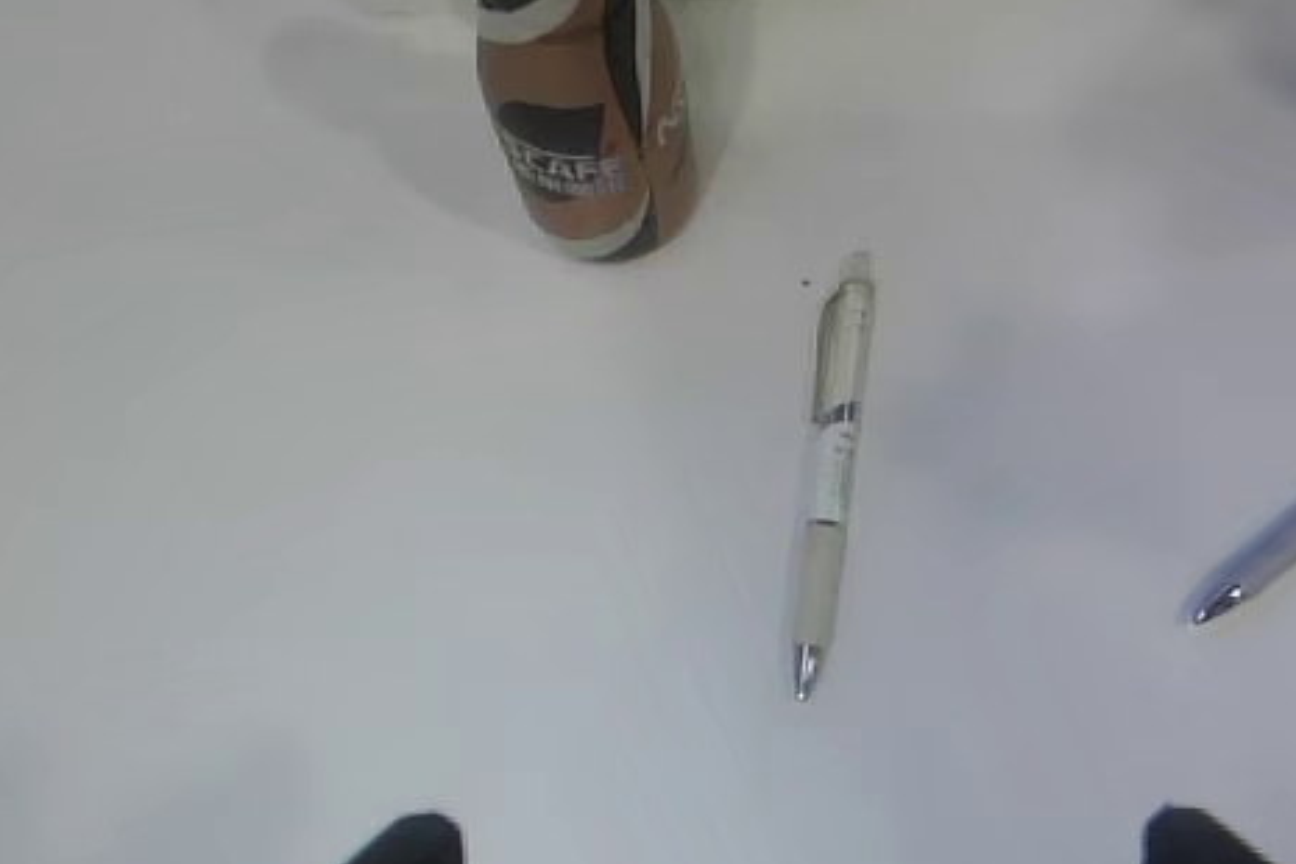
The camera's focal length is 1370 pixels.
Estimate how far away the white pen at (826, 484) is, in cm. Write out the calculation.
Real size ≈ 14.9 cm
Endpoints: (801, 701), (853, 255)
Size in pixels = √((853 - 801)² + (701 - 255)²) = 449 px
Depth = focal length · real size / size in pixels = 1370 · 14.9 / 449 = 45.5 cm
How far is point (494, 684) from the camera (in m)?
0.413
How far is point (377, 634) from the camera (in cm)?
41.8
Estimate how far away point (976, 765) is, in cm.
40.3
